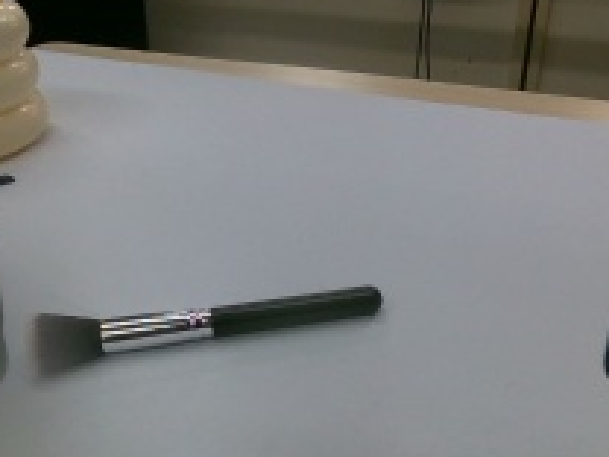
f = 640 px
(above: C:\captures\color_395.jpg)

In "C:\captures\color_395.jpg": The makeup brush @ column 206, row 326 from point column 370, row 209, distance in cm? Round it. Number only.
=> 13
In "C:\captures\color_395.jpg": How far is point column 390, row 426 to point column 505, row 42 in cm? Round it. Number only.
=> 144
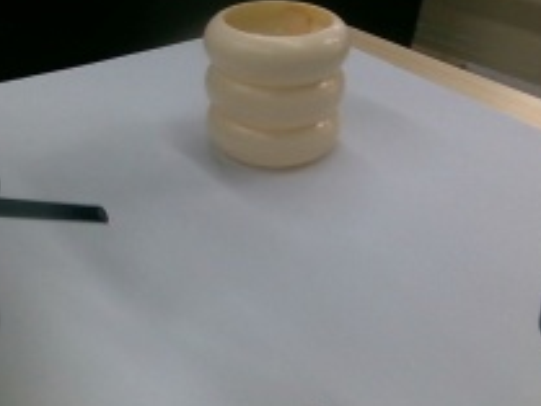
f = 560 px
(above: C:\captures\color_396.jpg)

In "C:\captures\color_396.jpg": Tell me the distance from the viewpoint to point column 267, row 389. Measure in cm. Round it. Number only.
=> 26
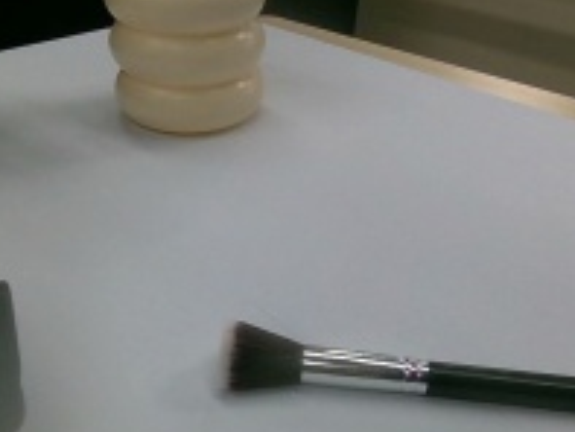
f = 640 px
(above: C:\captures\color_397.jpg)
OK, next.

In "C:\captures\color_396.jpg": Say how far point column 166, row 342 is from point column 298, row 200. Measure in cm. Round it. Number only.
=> 14
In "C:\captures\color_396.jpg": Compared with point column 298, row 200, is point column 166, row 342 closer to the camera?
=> yes
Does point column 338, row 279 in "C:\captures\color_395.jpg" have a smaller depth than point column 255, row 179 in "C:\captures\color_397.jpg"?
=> yes
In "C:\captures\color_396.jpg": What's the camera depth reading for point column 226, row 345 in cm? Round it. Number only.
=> 28
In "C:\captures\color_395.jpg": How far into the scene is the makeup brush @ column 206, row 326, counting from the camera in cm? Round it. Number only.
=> 27
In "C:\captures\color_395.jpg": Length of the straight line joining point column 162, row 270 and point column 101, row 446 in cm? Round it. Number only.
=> 11
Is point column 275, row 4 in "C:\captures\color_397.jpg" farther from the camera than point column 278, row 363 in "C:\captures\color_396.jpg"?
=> yes
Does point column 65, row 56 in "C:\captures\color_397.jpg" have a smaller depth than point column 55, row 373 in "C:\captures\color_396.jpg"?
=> no
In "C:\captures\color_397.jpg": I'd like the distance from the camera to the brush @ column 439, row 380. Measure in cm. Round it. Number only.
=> 23
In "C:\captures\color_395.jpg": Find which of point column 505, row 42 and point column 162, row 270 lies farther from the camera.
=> point column 505, row 42
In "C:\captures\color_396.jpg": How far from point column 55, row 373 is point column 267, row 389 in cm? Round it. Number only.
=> 10
